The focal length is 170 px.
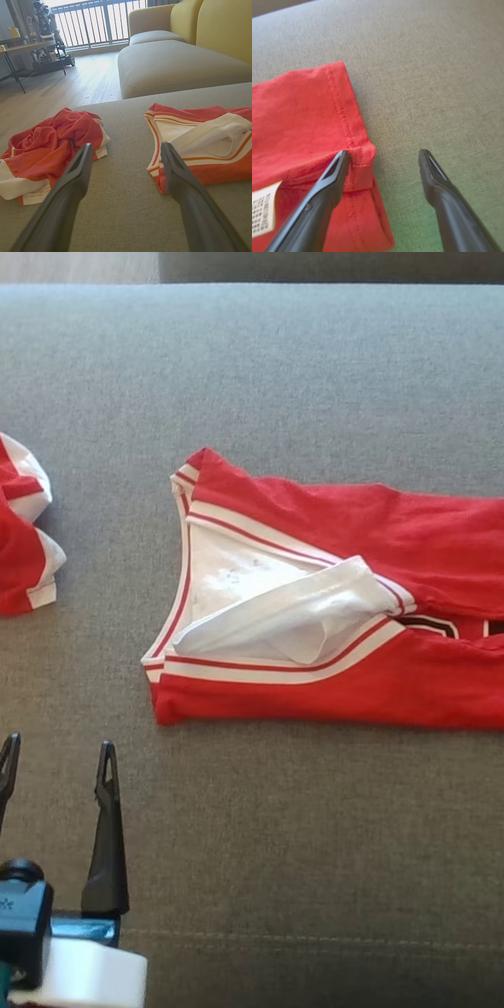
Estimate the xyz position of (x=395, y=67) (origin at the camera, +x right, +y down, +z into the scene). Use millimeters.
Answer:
(17, -59, 179)

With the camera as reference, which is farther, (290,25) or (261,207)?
(290,25)

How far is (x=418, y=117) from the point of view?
0.149 metres

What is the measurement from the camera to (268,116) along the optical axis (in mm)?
138

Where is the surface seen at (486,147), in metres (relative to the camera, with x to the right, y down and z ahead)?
(0.085, 0.017, 0.132)

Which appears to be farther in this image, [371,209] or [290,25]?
[290,25]

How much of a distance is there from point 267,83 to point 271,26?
13.4 cm

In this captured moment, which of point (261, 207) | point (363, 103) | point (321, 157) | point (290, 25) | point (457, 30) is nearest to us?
point (261, 207)

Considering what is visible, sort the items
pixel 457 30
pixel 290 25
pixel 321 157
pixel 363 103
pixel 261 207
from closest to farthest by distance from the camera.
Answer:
pixel 261 207 < pixel 321 157 < pixel 363 103 < pixel 457 30 < pixel 290 25

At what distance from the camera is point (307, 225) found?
6.0 centimetres

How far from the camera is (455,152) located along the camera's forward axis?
0.132 metres

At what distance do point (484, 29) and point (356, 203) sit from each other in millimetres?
228

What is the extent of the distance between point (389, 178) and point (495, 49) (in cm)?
17.4

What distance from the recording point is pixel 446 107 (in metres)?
0.151

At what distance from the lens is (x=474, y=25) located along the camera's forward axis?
0.671 feet

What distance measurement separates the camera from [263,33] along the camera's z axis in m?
0.228

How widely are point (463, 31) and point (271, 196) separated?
9.46 inches

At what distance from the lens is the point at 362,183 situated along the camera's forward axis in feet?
0.371

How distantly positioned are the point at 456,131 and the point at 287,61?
194 millimetres

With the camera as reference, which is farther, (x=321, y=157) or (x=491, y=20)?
(x=491, y=20)

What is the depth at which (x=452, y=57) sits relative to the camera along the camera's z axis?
179 millimetres

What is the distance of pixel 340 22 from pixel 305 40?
1.99 inches

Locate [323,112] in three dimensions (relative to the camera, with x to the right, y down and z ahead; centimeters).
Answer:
(-4.3, -1.1, 14.1)
